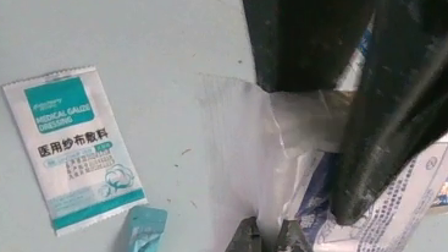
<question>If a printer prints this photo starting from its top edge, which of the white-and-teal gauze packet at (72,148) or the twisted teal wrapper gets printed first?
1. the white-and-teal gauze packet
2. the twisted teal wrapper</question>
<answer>1. the white-and-teal gauze packet</answer>
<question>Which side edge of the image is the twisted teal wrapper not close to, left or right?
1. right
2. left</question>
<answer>1. right</answer>
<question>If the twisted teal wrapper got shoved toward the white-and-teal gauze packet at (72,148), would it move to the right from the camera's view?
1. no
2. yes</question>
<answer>1. no</answer>
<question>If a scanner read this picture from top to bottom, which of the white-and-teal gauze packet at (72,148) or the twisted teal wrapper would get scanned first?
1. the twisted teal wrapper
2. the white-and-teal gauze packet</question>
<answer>2. the white-and-teal gauze packet</answer>
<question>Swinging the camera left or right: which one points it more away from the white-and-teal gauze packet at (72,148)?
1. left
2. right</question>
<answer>2. right</answer>
